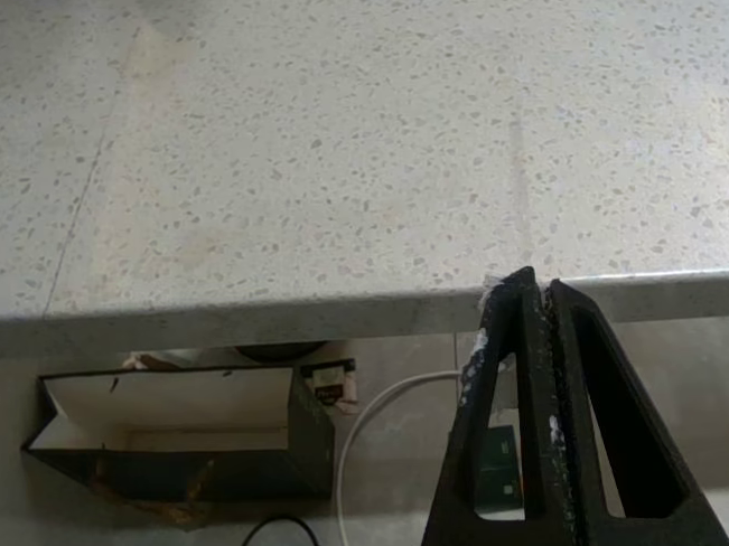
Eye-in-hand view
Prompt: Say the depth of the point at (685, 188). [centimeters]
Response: 28.3

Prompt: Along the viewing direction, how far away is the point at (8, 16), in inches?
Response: 14.8

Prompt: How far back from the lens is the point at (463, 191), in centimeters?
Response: 29.6

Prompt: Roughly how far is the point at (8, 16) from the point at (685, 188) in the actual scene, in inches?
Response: 12.6

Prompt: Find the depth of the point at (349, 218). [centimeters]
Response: 29.7

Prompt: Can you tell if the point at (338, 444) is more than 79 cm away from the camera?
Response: yes

